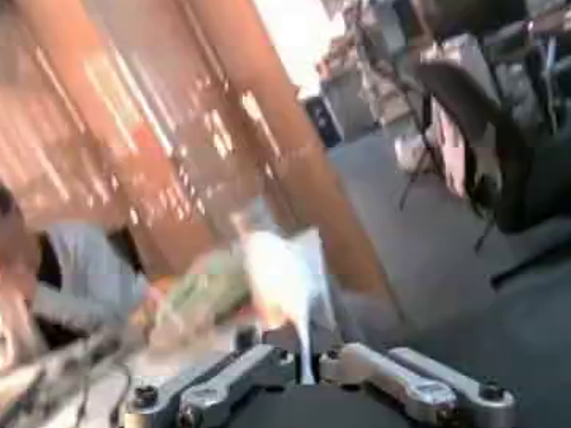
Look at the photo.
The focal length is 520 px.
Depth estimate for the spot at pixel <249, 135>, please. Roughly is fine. The camera's distance to the spot at pixel <249, 135> comes out to 8 ft.
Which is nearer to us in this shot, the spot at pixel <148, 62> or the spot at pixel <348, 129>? Comparing how far the spot at pixel <148, 62> and the spot at pixel <348, 129> are from the camera, the nearer is the spot at pixel <148, 62>.
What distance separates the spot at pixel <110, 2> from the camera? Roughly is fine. From the lens, the spot at pixel <110, 2> is about 7 ft away.
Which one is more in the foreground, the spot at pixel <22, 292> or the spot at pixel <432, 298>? Of the spot at pixel <22, 292> and the spot at pixel <432, 298>, the shallower in depth is the spot at pixel <22, 292>.
